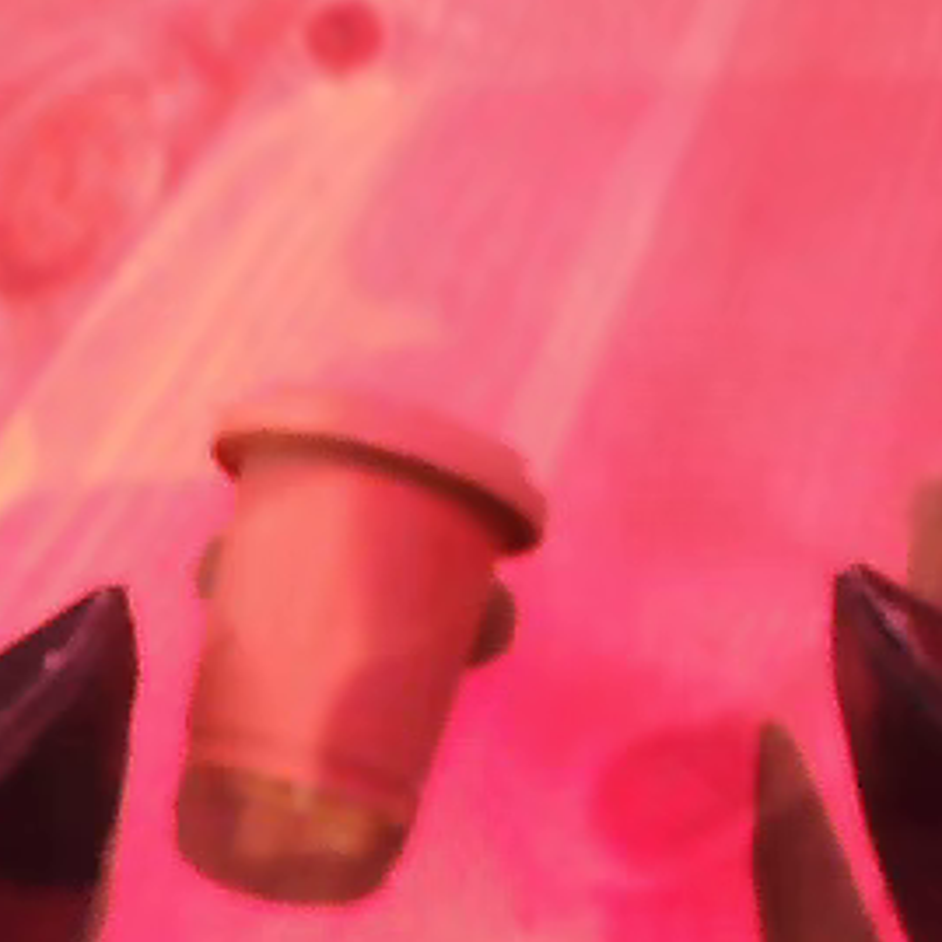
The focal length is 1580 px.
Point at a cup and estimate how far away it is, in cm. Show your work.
Position in the image: (376, 509)
Edges: (336, 899), (387, 401)
Span in pixels = sqrt((387 - 336)^2 + (899 - 401)^2) = 501 px
Actual span ≈ 4.2 cm
Distance = focal length * actual span / span in pixels = 1580 * 4.2 / 501 = 13.2 cm
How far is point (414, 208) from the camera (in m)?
0.18
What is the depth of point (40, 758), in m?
0.10
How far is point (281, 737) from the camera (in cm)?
12.2
